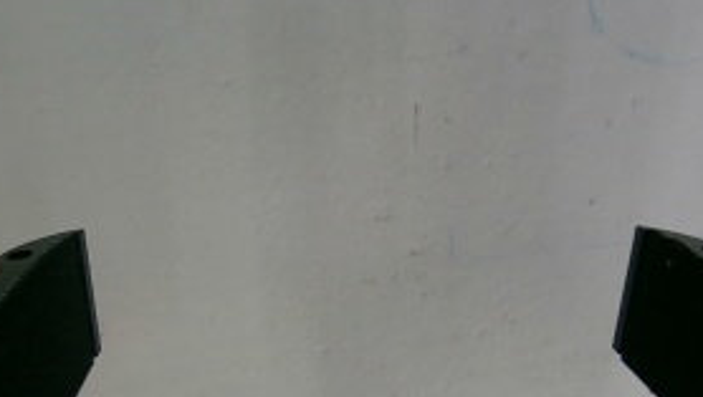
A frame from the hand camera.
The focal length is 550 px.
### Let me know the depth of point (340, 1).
0.198 m

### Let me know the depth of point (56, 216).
0.207 m

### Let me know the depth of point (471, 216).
0.227 m

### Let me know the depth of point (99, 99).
0.197 m

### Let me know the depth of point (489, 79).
0.212 m

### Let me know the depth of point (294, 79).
0.204 m

